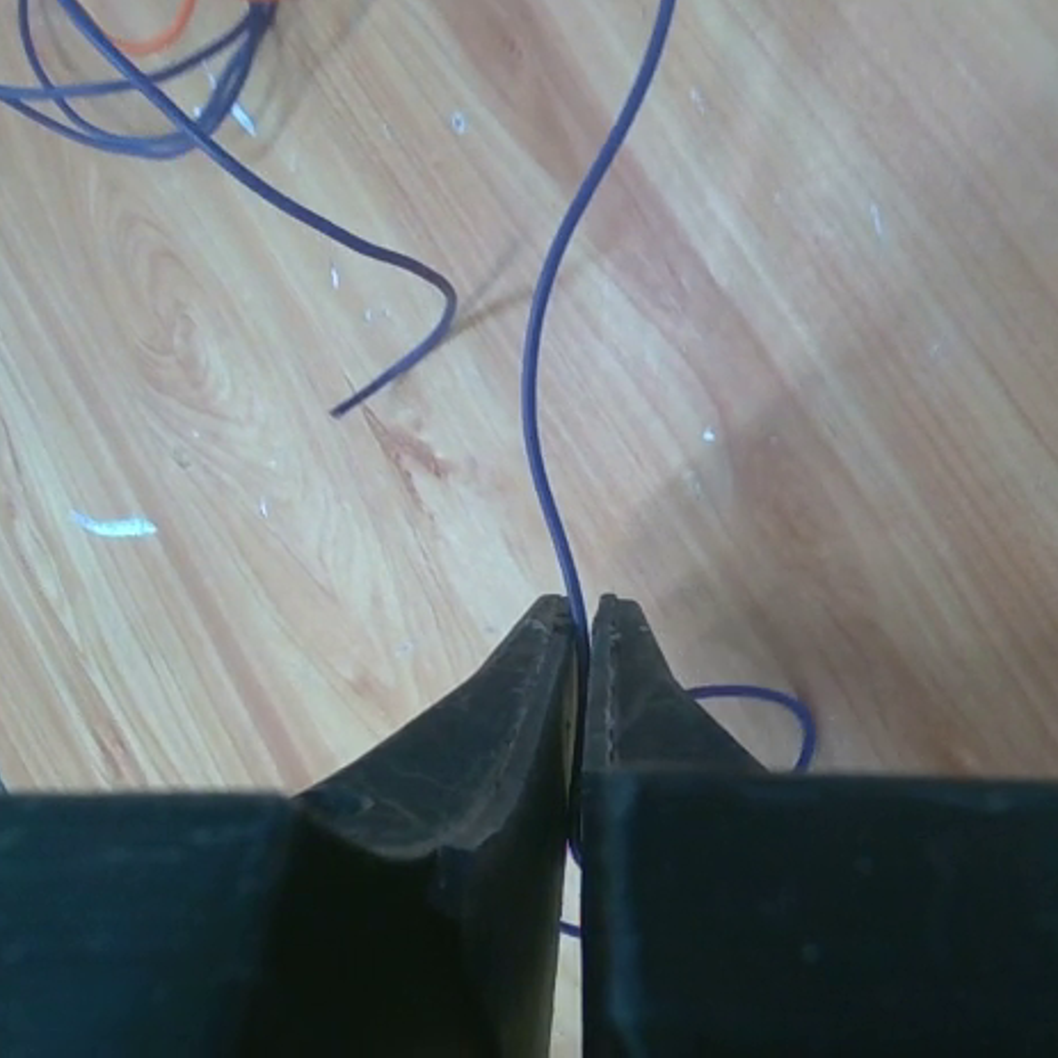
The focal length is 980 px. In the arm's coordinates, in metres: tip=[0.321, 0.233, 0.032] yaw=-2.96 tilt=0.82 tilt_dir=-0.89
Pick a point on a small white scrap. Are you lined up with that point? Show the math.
Small white scrap: pixel (129, 526)
Where the gripper would land if it went straight down: (636, 590)
Error right in the image ≈ -0.141 m
Error up in the image ≈ -0.002 m
Image right, in the arm's axes = (cos(yaw), sin(yaw)) = (cos(-2.96), sin(-2.96)) = (-0.984, -0.181)
Image up, in the arm's axes = (-sin(yaw), cos(yaw)) = (0.181, -0.984)
Move = error right × image right + error up × image up = -0.141 × (-0.984, -0.181) + (-0.002) × (0.181, -0.984) = (0.138, 0.027) m
Goal = tip + move = (0.321, 0.233) + (0.138, 0.027) = (0.459, 0.260) m
Distance to move = √(0.138² + 0.027²) = 0.141 m
Lined up (within 0.02 m)? 0.141 ≥ 0.02, so no
